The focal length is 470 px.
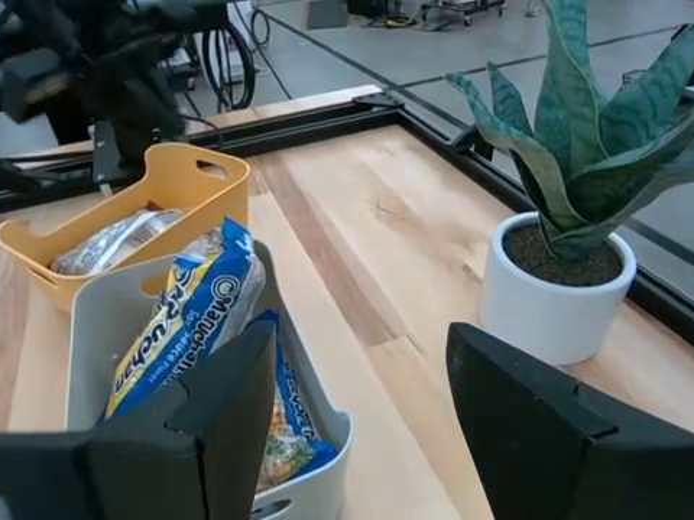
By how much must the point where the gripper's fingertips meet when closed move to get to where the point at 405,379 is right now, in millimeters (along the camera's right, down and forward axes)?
(41, 71, 246)

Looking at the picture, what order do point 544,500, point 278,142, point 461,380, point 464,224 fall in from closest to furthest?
point 544,500 → point 461,380 → point 464,224 → point 278,142

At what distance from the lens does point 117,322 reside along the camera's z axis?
0.347 m

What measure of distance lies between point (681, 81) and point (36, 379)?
0.485 metres

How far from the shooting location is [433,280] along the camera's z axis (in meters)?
0.446

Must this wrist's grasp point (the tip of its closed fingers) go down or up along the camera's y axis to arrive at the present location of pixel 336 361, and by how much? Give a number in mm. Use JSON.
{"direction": "down", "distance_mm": 62}

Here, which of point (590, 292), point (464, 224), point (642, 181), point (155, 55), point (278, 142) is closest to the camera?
point (642, 181)

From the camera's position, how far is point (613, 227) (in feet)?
0.994

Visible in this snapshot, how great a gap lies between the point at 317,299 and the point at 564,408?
36.4 centimetres

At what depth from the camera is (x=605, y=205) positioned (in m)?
0.288

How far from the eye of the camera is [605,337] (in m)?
0.365

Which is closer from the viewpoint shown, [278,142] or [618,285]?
[618,285]

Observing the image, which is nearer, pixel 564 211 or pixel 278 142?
pixel 564 211

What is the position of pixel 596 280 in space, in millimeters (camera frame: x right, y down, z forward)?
(171, 15, 331)

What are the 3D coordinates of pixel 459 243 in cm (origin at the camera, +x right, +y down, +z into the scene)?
(11.5, -1.7, 49.0)

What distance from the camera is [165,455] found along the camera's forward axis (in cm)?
5.0

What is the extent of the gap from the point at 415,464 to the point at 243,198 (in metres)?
0.288

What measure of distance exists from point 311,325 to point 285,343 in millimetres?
63

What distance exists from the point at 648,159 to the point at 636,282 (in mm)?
211

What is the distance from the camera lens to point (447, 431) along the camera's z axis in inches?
12.63

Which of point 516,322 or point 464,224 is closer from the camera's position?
point 516,322

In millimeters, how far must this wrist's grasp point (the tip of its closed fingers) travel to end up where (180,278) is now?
177

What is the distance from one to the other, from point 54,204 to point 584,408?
2.187ft

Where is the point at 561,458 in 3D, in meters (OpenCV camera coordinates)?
(0.030, 0.028, 0.068)

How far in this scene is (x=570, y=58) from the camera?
0.265 meters

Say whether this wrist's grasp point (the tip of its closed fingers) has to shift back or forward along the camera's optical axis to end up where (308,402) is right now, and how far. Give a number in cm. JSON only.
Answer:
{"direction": "forward", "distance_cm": 19.8}

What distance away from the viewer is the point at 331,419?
270 millimetres
